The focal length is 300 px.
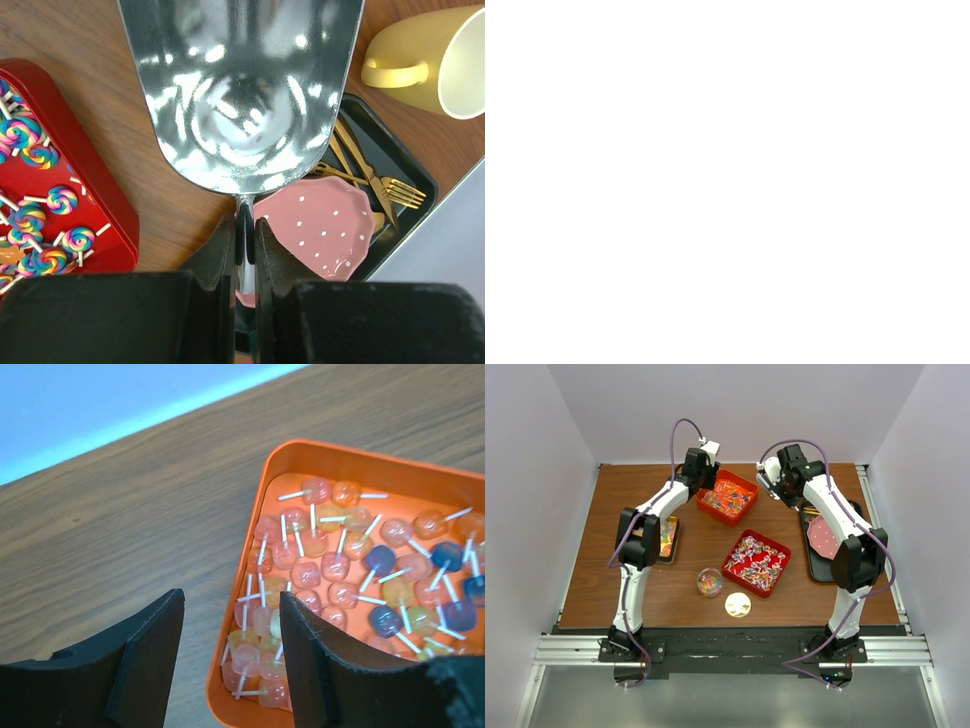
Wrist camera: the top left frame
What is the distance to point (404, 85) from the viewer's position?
0.219 metres

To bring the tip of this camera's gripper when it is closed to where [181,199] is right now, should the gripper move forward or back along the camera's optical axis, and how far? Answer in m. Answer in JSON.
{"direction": "forward", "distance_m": 0.160}

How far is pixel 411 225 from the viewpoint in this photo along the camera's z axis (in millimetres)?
404

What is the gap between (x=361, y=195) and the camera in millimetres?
349

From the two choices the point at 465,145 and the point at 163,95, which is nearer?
the point at 163,95

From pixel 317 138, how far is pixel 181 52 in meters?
0.054

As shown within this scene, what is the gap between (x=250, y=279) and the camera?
0.129 meters

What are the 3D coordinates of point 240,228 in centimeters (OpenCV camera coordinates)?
(-0.3, 1.7, 12.5)

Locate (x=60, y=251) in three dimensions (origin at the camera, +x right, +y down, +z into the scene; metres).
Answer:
(-0.175, 0.060, 0.274)

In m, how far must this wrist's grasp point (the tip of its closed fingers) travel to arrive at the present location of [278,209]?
0.192

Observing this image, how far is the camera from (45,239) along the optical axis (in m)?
0.278

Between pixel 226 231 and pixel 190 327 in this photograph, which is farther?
pixel 226 231

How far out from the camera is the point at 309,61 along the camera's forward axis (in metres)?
0.094

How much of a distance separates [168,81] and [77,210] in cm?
23.5

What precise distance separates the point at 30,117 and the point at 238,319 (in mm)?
339

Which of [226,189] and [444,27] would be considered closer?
[226,189]

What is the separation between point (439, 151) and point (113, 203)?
0.397 metres

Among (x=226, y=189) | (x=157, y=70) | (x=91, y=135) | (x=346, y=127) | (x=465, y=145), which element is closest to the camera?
(x=157, y=70)

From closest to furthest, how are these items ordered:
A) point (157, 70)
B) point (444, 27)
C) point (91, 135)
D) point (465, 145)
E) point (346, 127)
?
point (157, 70) < point (444, 27) < point (91, 135) < point (346, 127) < point (465, 145)

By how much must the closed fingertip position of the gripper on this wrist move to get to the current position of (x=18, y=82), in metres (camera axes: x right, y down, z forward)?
(-0.142, -0.083, 0.034)

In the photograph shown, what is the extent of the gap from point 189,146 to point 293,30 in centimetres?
5.0

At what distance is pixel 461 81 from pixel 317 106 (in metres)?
0.210

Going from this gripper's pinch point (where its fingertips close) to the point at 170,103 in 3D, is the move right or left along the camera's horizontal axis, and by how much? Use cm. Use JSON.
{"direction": "left", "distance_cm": 2.4}

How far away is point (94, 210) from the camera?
0.926 ft

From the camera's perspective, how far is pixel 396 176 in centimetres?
38.2

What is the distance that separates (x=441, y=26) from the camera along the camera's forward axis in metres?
0.218

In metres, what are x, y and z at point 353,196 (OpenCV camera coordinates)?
(0.126, 0.012, 0.355)
